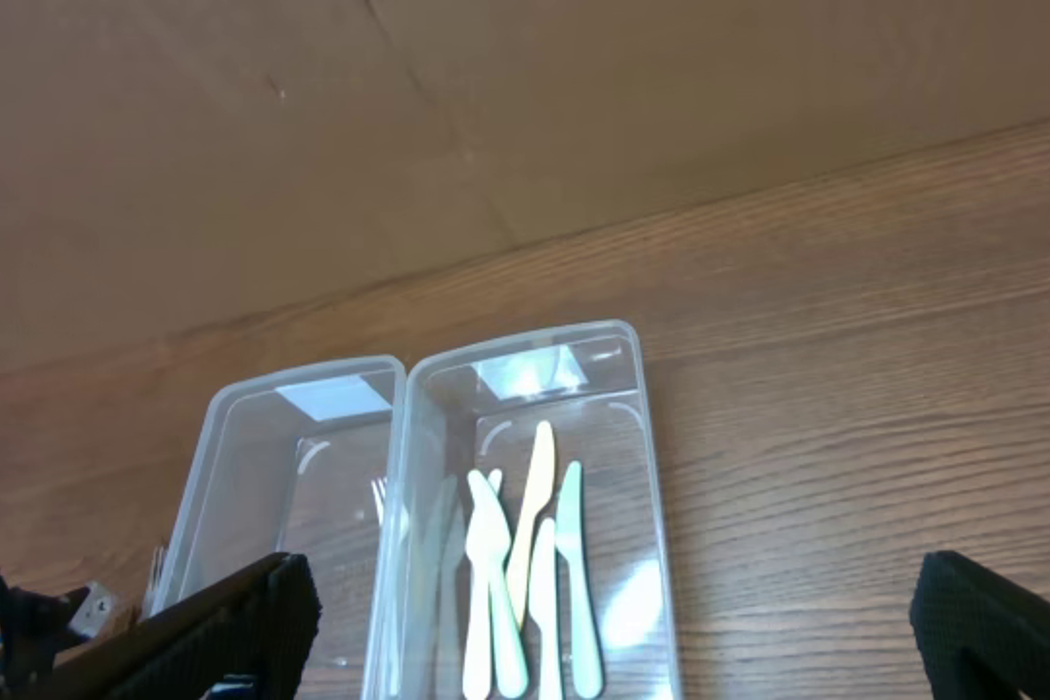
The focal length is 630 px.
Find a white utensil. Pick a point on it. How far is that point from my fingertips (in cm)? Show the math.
Where the fingertips would meet: at (605, 579), depth ~ 9.5 cm
White utensil: at (541, 477), depth ~ 52.1 cm
Forward = object depth - fingertip depth = 52.1 - 9.5 = 42.6 cm
Right of the fingertips ~ -5.3 cm
Down from the fingertips ~ 7.2 cm
Total distance = sqrt(forward**2 + right**2 + down**2) = sqrt(42.6**2 + (-5.3)**2 + 7.2**2) = 43.5 cm
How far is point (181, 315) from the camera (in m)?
0.72
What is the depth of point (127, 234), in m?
0.60
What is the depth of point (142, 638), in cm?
6.6
